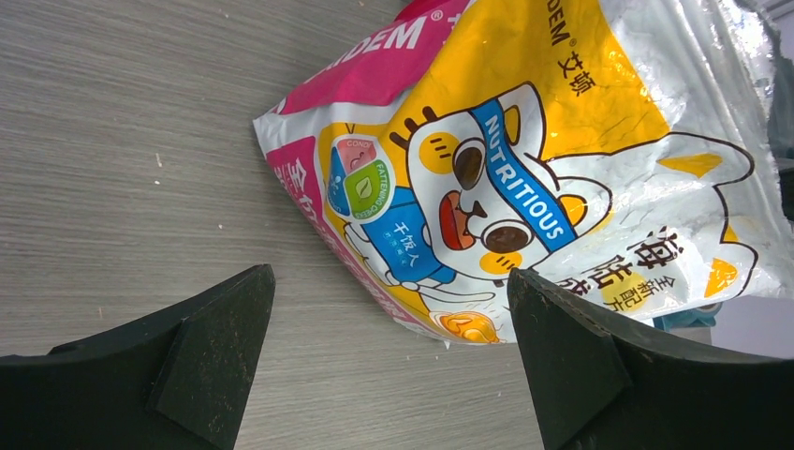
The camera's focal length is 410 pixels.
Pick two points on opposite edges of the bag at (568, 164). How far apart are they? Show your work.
True size ~ 28.4 cm
Endpoints: (283, 184), (769, 150)
Size in the image = sqrt((769 - 283)**2 + (184 - 150)**2) = 487 px
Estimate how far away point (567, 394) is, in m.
0.100
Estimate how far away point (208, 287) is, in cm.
31.2
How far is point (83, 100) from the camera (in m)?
0.289
